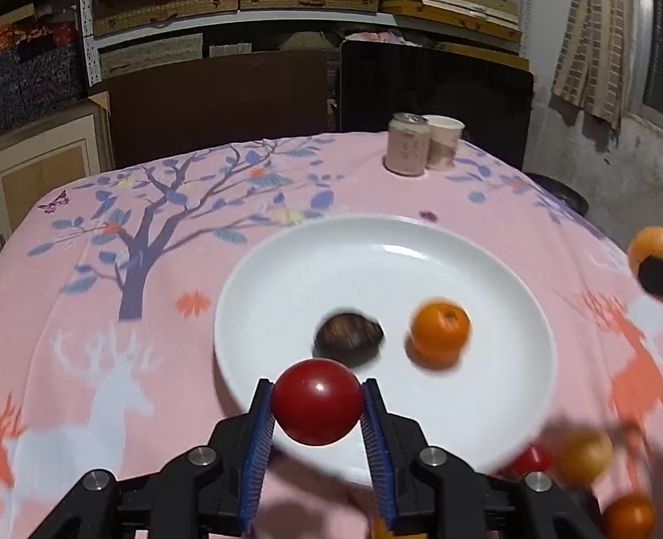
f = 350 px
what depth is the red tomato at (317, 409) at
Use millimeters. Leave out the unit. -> 101
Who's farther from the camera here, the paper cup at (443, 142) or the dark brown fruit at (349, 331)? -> paper cup
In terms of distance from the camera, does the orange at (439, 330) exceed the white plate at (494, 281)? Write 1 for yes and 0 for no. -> 0
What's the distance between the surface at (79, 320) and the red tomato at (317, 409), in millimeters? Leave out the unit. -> 276
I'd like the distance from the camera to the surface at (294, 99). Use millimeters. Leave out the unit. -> 1240
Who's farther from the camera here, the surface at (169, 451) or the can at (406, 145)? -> can at (406, 145)
